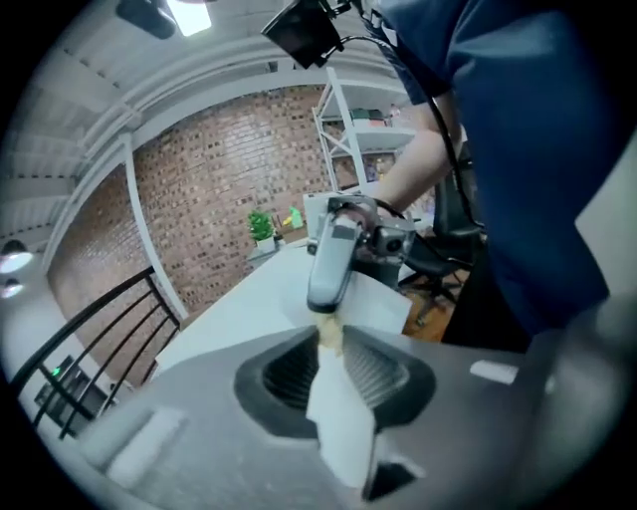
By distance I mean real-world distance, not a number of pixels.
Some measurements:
Straight-line distance, the spot at pixel (261, 177) to the spot at pixel (207, 272): 118 centimetres.
Along the camera's viewing axis, the spot at pixel (261, 177) is 133 centimetres out.
The Euclidean distance from the spot at pixel (189, 230) to the spot at pixel (203, 204) measures 32 centimetres.
From the lens, the spot at pixel (234, 195) is about 130 centimetres away.
The spot at pixel (189, 230) has a depth from the camera of 125 centimetres.
The distance between the camera and the spot at pixel (311, 302) comes out to 10 centimetres.
